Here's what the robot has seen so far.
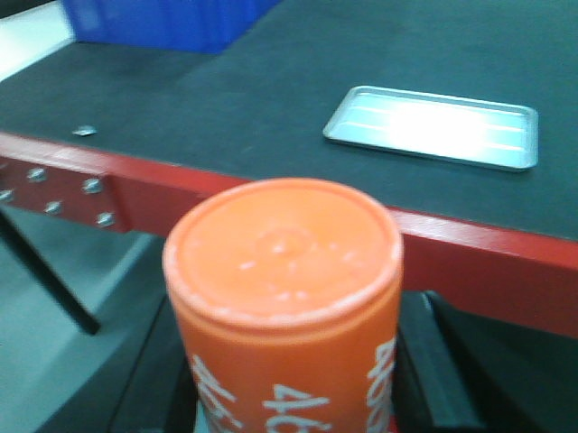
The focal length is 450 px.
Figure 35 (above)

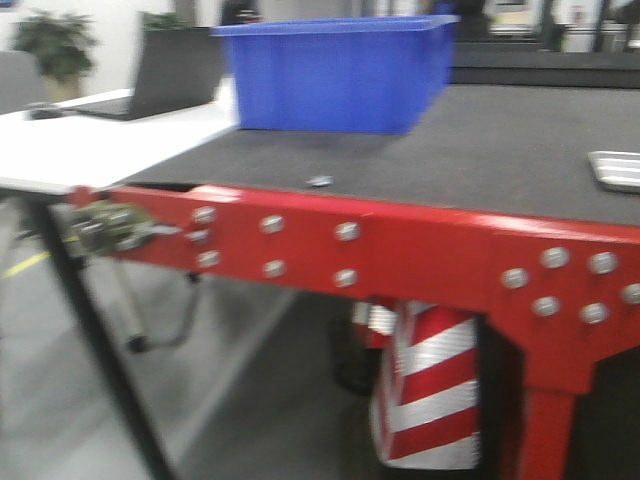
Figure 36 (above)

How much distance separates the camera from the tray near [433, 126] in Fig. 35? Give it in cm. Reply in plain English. It's about 54.2cm away.
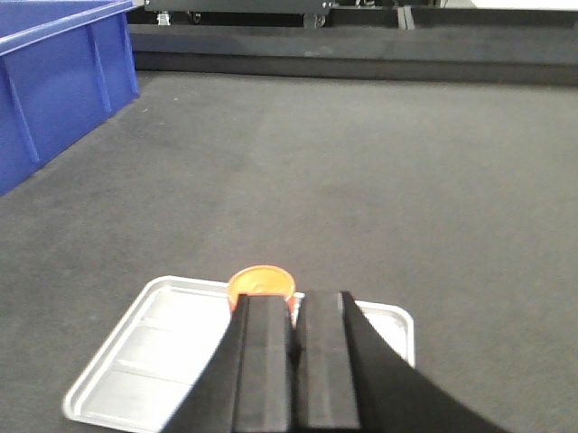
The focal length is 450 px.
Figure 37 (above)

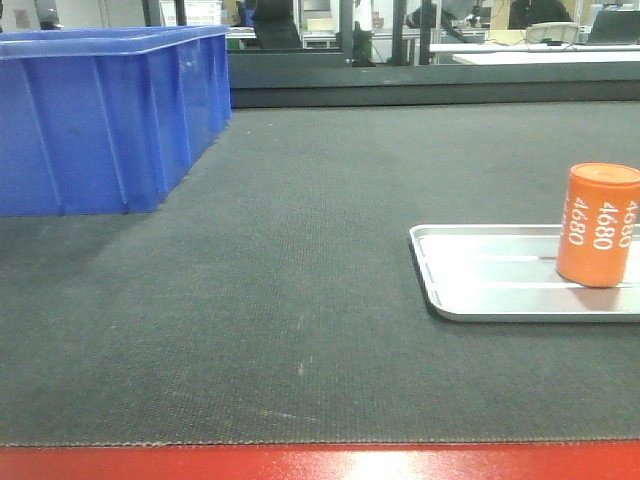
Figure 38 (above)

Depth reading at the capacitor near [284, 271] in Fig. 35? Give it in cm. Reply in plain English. 7.8cm.
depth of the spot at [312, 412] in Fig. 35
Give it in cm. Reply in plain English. Its depth is about 7.8cm.
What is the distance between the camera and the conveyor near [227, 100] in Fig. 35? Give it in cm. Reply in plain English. 63.9cm or so.
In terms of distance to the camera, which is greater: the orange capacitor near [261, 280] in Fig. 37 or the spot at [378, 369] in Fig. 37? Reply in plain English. That would be the orange capacitor near [261, 280] in Fig. 37.
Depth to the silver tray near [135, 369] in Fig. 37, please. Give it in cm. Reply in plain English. 34.5cm or so.
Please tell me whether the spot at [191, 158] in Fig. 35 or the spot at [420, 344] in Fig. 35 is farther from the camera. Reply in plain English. Looks like the spot at [191, 158] in Fig. 35.
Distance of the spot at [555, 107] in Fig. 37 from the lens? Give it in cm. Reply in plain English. It's about 76.7cm away.
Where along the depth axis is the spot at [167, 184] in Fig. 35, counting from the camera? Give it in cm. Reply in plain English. I'd estimate 50.9cm.
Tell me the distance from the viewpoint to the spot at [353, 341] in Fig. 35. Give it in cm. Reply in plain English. Maybe 7.3cm.
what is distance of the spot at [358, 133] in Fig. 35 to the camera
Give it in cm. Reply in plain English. Around 53.9cm.
